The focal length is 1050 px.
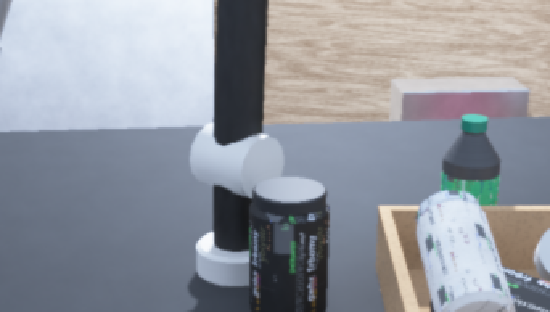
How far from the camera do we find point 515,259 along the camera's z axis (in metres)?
1.16

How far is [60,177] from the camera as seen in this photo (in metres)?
1.44

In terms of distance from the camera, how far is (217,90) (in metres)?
1.08

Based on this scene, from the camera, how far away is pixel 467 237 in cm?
94.5

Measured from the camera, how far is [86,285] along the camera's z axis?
113.2 cm

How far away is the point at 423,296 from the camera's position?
109.6 centimetres

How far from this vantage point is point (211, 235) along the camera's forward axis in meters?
1.17

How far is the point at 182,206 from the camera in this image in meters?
1.34

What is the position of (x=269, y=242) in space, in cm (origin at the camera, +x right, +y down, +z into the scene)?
(-0.5, 8.3, 101.4)

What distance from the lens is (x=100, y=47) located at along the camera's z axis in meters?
2.05
